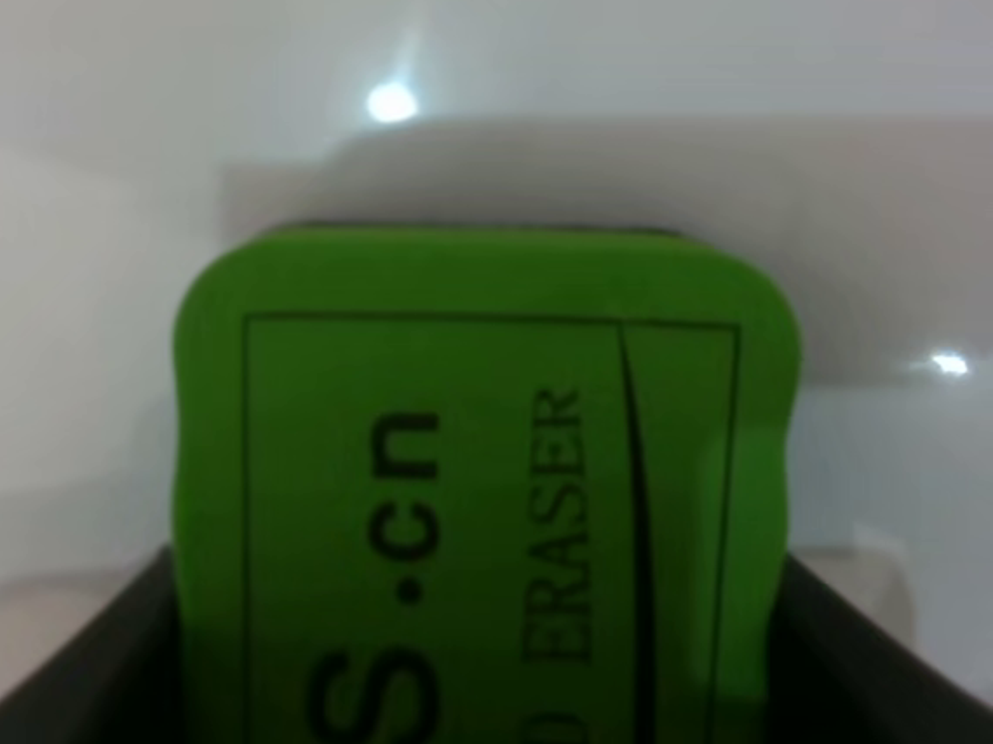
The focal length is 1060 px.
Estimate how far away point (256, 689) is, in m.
0.099
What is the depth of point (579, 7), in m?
0.110
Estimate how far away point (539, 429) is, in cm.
9.6
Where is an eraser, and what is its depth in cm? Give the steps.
Location: (479, 490)
Endpoints: (176, 488), (786, 488)
Size in the image = 786 − 176 = 610 px
Actual size ≈ 5.5 cm
Depth = focal length × actual size / size in the image = 1060 × 5.5 / 610 = 9.6 cm
